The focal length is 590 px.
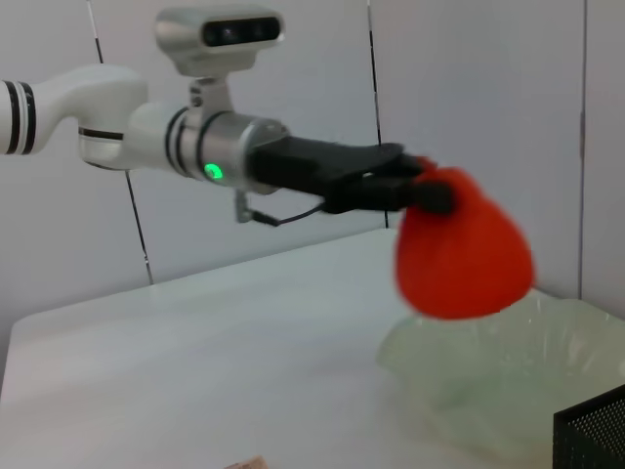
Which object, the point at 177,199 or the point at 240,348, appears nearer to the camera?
the point at 240,348

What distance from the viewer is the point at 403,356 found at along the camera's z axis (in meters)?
0.524

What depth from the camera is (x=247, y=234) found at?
943 mm

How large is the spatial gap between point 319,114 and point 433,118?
0.185 m

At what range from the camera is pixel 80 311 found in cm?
81.6

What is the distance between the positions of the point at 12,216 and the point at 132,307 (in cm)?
20.3

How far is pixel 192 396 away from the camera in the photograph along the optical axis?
0.578 meters

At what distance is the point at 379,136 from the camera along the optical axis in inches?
38.66

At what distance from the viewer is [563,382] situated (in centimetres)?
52.0

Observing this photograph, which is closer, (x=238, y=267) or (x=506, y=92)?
(x=506, y=92)

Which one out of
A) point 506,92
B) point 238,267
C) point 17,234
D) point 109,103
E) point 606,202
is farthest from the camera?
point 238,267

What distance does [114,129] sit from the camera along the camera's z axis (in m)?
0.473

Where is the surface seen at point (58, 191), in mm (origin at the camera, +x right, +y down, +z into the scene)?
(-360, -62, 824)

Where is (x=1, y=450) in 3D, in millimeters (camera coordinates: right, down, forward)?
(-280, 190, 526)

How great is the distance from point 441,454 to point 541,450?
73mm

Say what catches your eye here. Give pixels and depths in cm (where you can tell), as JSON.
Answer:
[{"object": "orange", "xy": [464, 250]}, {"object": "plate", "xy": [487, 365], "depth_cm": 55.7}]

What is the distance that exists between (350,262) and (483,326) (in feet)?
1.094

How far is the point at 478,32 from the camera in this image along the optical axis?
72.5cm
